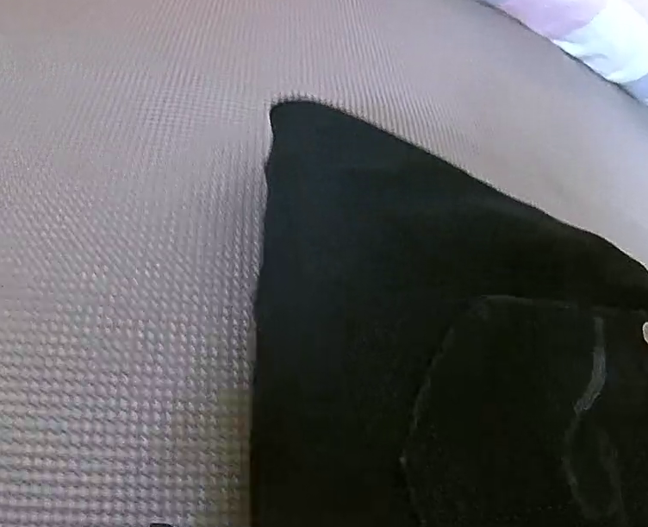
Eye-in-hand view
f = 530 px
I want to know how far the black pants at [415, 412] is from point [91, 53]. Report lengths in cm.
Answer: Approx. 19.2 cm
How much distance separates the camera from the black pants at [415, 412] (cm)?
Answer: Approx. 11.9 cm
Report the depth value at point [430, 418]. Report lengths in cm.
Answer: Approx. 12.0 cm
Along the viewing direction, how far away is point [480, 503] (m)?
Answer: Approx. 0.113 m
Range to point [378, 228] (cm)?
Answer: Approx. 13.9 cm
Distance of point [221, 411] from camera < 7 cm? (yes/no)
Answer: No
